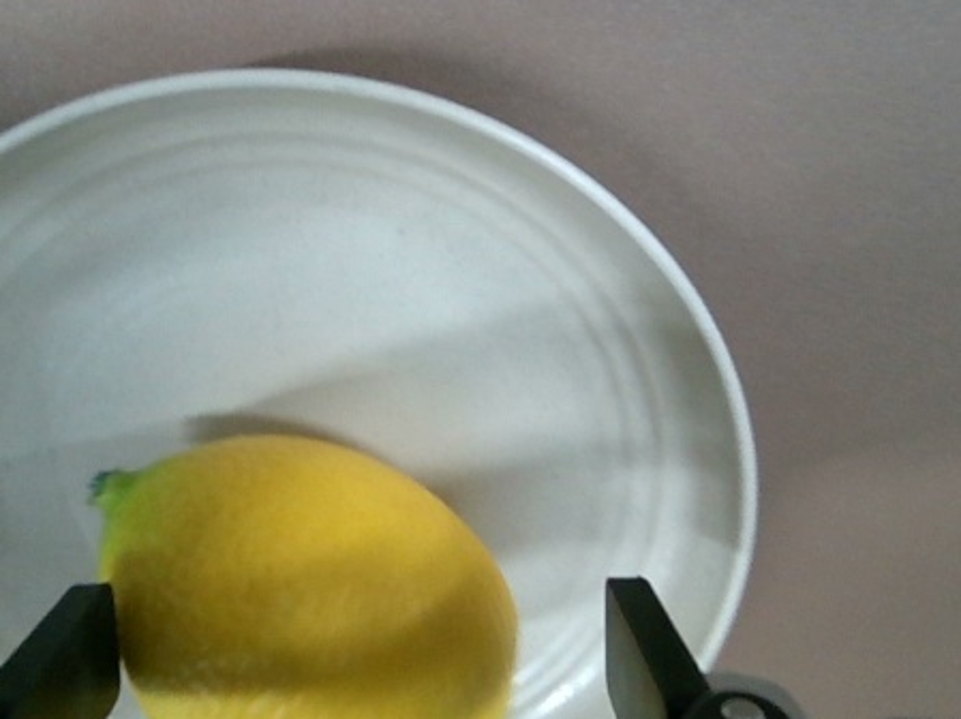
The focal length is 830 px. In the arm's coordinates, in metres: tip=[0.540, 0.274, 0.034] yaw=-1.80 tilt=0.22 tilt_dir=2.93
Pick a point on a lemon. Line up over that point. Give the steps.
Lemon: at (307, 608)
Spot straight below the gripper: (363, 591)
Gap right in the image ≈ -0.009 m
Gap up in the image ≈ 0.011 m (measured parallel to the ground, though from here the point appears below the landing spot)
Image right, in the arm's axes = (cos(yaw), sin(yaw)) = (cos(-1.80), sin(-1.80)) = (-0.227, -0.974)
Image up, in the arm's axes = (-sin(yaw), cos(yaw)) = (0.974, -0.227)
Move = gap right · image right + gap up · image up = -0.009 · (-0.227, -0.974) + 0.011 · (0.974, -0.227) = (0.013, 0.006) m
Target = tip + move = (0.540, 0.274) + (0.013, 0.006) = (0.553, 0.280) m
Distance to move = √(0.013² + 0.006²) = 0.014 m
Lined up before the move (within 0.02 m)? 0.014 < 0.02, so yes
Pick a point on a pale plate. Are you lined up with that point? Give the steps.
Pale plate: at (369, 223)
Spot straight below the gripper: (363, 591)
Gap right in the image ≈ 0.001 m
Gap up in the image ≈ 0.066 m
Image right, in the arm's axes = (cos(yaw), sin(yaw)) = (cos(-1.80), sin(-1.80)) = (-0.227, -0.974)
Image up, in the arm's axes = (-sin(yaw), cos(yaw)) = (0.974, -0.227)
Move = gap right · image right + gap up · image up = 0.001 · (-0.227, -0.974) + 0.066 · (0.974, -0.227) = (0.064, -0.016) m
Target = tip + move = (0.540, 0.274) + (0.064, -0.016) = (0.604, 0.258) m
Distance to move = √(0.064² + (-0.016)²) = 0.066 m
Lined up (within 0.02 m)? 0.066 ≥ 0.02, so no
